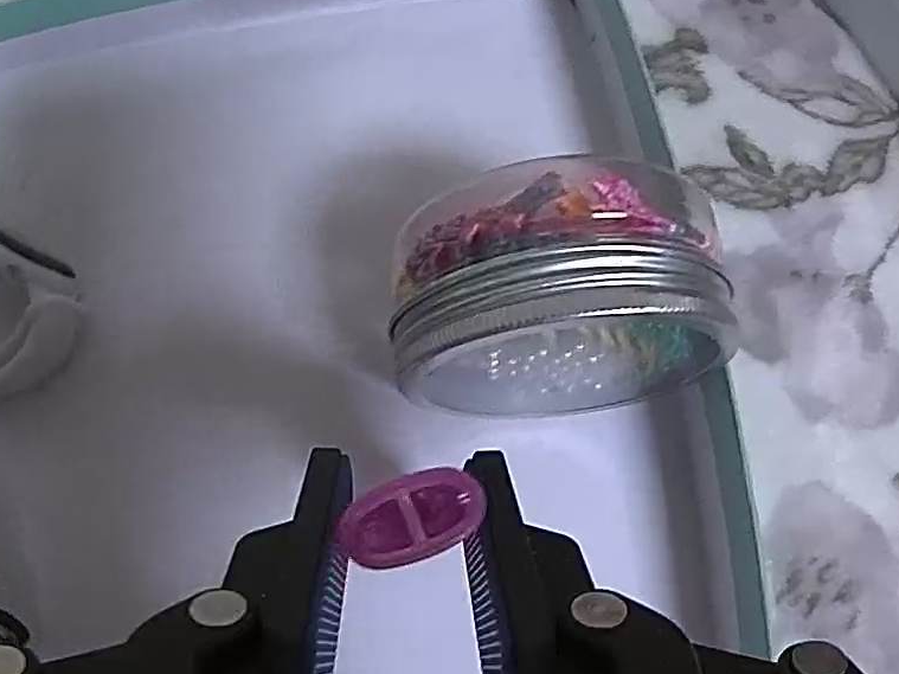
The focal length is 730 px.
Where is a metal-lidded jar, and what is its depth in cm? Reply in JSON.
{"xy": [552, 286], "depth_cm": 11.7}
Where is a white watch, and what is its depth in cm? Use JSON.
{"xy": [19, 361], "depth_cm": 16.4}
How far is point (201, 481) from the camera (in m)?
0.170
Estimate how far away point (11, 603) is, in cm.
16.0
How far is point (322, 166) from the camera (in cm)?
19.9
